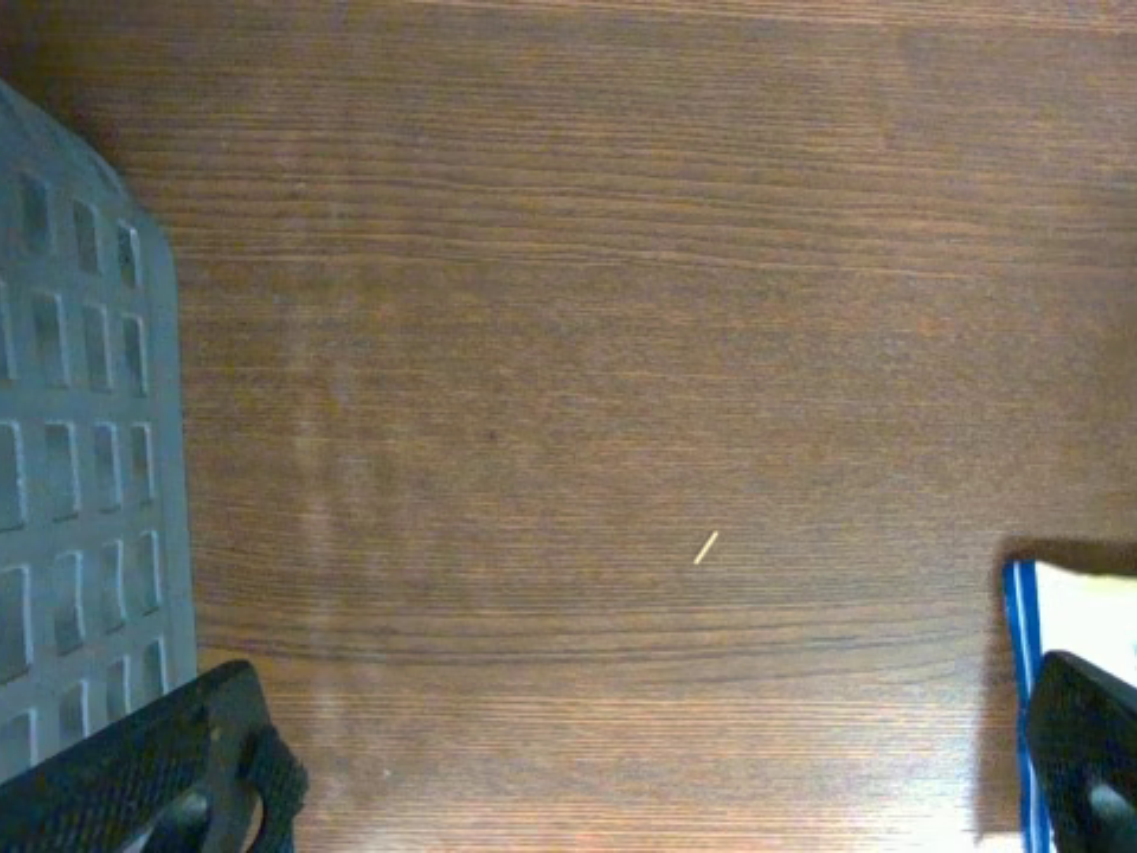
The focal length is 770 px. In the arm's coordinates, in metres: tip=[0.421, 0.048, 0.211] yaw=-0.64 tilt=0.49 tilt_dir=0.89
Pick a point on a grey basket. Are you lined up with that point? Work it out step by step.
Grey basket: pixel (43, 588)
Spot straight below the gripper: (639, 527)
Error right in the image ≈ -0.170 m
Error up in the image ≈ -0.011 m
Image right, in the arm's axes = (cos(yaw), sin(yaw)) = (cos(-0.64), sin(-0.64)) = (0.802, -0.597)
Image up, in the arm's axes = (-sin(yaw), cos(yaw)) = (0.597, 0.802)
Move = error right × image right + error up × image up = -0.170 × (0.802, -0.597) + (-0.011) × (0.597, 0.802) = (-0.143, 0.093) m
Goal = tip + move = (0.421, 0.048) + (-0.143, 0.093) = (0.278, 0.141) m
Length of the move = √((-0.143)² + 0.093²) = 0.171 m
Lined up (within 0.02 m)? 0.171 ≥ 0.02, so no
